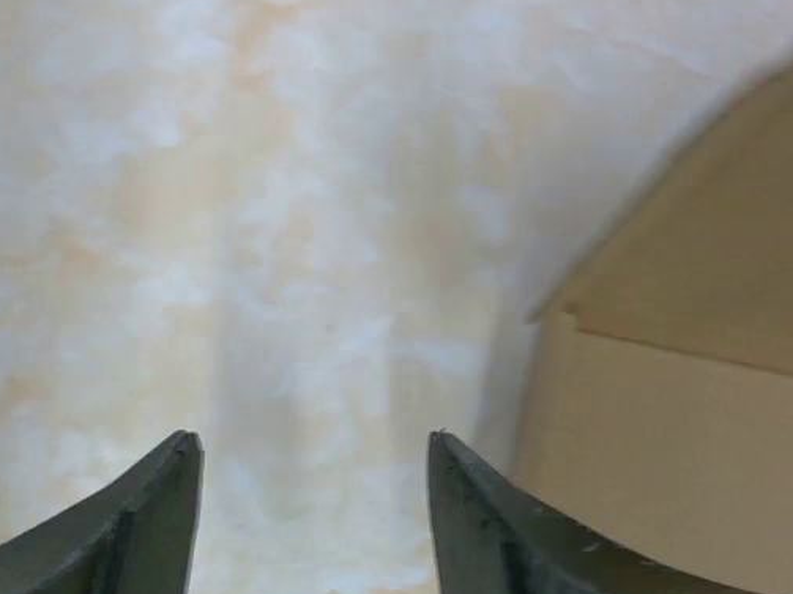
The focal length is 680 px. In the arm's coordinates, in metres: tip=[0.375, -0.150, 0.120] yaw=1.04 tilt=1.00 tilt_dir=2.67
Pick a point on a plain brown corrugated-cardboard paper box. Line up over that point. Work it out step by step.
Plain brown corrugated-cardboard paper box: at (749, 402)
Spot straight below the gripper: (337, 449)
Gap right in the picture: about 0.146 m
Gap up in the picture: about 0.017 m
Picture right, in the arm's axes = (cos(yaw), sin(yaw)) = (cos(1.04), sin(1.04)) = (0.506, 0.862)
Picture up, in the arm's axes = (-sin(yaw), cos(yaw)) = (-0.862, 0.506)
Move = gap right * picture right + gap up * picture up = 0.146 * (0.506, 0.862) + 0.017 * (-0.862, 0.506) = (0.059, 0.134) m
New position = tip + move = (0.375, -0.150) + (0.059, 0.134) = (0.434, -0.016) m
Length of the move = sqrt(0.059^2 + 0.134^2) = 0.146 m
Lined up to begin with (within 0.02 m)? 0.146 >= 0.02, so no
